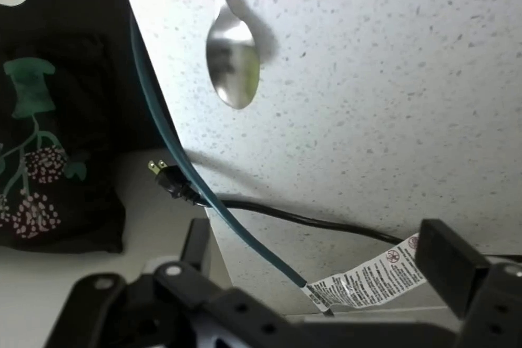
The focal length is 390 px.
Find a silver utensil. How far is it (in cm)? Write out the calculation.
Pixel: (233, 59)
Edges: (206, 54), (257, 54)
Size in the image = 257 − 206 = 51 px
True size ≈ 3.2 cm
Distance = focal length × true size / size in the image = 390 × 3.2 / 51 = 24.5 cm
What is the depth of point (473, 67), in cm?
24.3
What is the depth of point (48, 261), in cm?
61.2
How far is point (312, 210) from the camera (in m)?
0.339
